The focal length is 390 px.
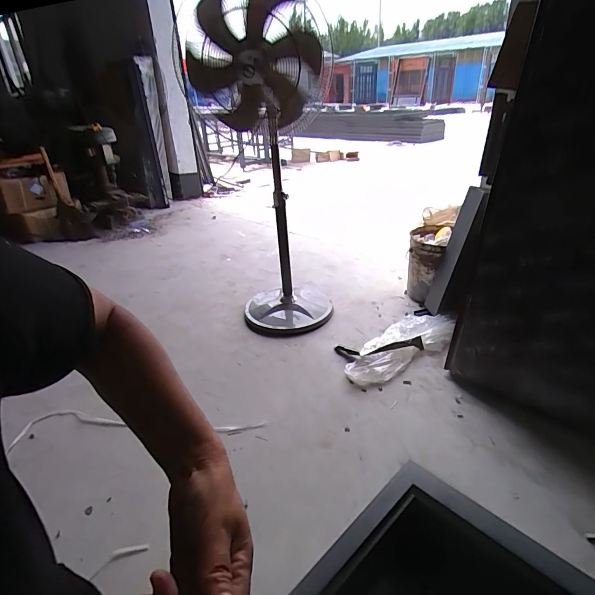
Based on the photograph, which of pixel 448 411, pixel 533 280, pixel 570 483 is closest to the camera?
pixel 570 483

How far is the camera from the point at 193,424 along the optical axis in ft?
1.224

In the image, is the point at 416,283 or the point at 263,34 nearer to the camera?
the point at 263,34

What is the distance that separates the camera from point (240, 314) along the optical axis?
2007 mm

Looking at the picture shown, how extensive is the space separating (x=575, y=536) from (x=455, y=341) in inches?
25.41

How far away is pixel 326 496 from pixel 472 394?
0.634m

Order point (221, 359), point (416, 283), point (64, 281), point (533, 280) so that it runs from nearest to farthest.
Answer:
point (64, 281) → point (533, 280) → point (221, 359) → point (416, 283)

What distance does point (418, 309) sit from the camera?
1.963 meters

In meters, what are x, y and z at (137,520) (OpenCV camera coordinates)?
(-0.438, 0.611, 1.068)

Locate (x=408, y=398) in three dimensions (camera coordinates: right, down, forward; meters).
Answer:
(0.399, 0.367, 1.421)

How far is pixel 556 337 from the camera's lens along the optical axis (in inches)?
49.51

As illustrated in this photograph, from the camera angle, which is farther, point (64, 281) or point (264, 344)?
point (264, 344)

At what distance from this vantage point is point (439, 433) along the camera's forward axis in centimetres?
129.3

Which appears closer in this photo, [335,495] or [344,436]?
[335,495]

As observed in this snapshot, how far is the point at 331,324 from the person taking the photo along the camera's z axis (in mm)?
1881

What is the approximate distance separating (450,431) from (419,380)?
24.6 cm

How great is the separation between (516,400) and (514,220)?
24.19 inches

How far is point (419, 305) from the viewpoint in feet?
6.615

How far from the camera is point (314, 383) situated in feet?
5.012

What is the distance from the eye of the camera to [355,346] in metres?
1.691

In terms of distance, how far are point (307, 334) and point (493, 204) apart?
0.911 metres

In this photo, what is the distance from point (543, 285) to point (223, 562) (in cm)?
127.0

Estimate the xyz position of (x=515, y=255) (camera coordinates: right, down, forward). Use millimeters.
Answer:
(684, -132, 1236)
